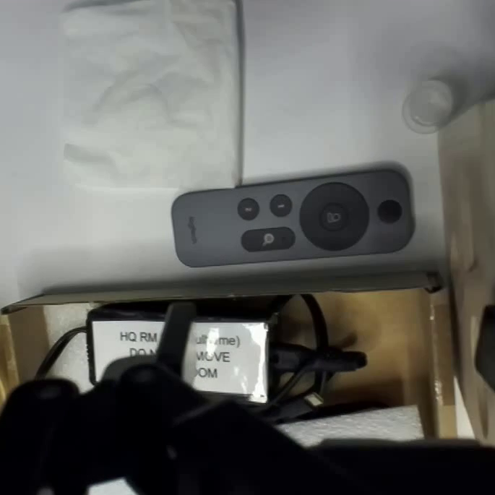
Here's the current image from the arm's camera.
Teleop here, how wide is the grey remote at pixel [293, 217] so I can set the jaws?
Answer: 4.7 cm.
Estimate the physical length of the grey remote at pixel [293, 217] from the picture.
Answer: 14.1 cm.
